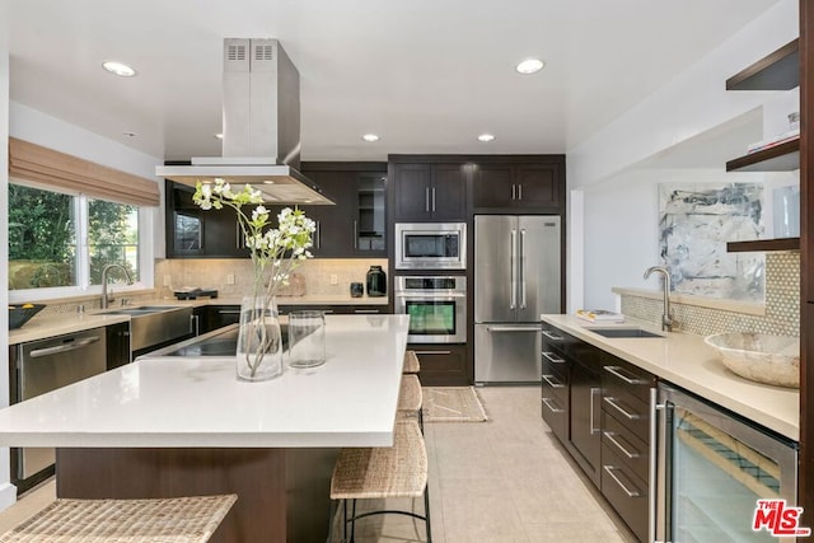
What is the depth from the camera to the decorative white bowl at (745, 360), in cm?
146.8
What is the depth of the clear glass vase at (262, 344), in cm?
150.7
